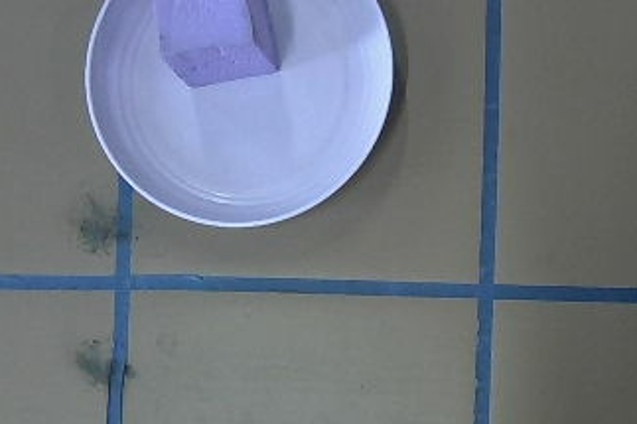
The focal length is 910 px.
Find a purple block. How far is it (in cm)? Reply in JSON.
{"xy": [212, 8], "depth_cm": 54.6}
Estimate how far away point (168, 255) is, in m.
0.604
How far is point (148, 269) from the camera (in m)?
0.604
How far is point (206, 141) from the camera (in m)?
0.602
